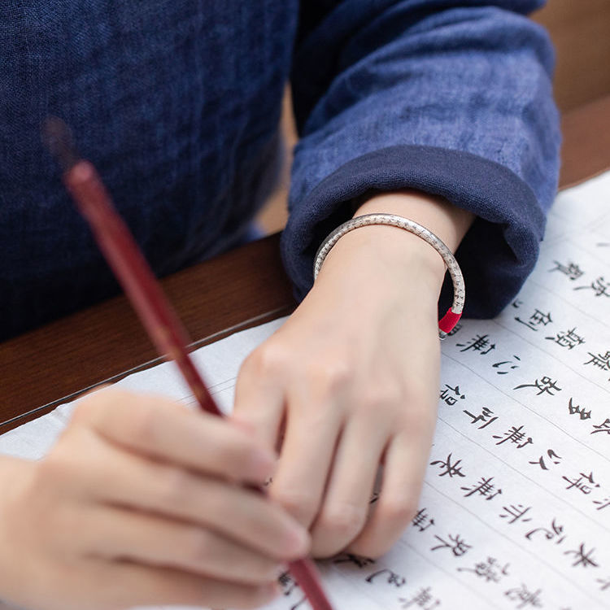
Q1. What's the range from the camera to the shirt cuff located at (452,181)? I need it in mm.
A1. 489 mm.

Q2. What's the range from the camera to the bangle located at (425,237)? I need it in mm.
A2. 480 mm.

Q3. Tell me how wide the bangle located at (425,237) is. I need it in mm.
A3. 59 mm.

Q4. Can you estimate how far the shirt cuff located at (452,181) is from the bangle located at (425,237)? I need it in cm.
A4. 2.9 cm.

